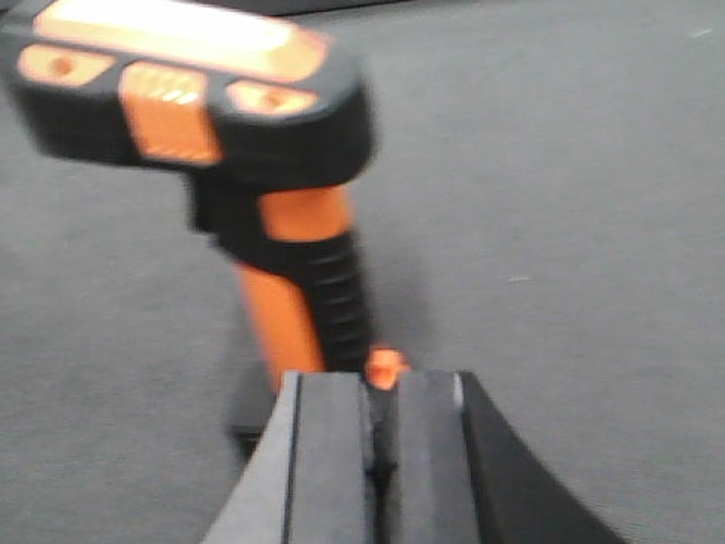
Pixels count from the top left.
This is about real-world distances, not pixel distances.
Now find how far the spot at [443, 205] is from the spot at [41, 340].
Answer: 23.7 cm
Looking at this photo, what's the depth of the spot at [97, 369]?
Answer: 37.5 cm
The spot at [242, 66] is how far from the camera?
Answer: 21.7 cm
How far is the spot at [443, 205] from me, looking through this camera?
Answer: 45.0 cm
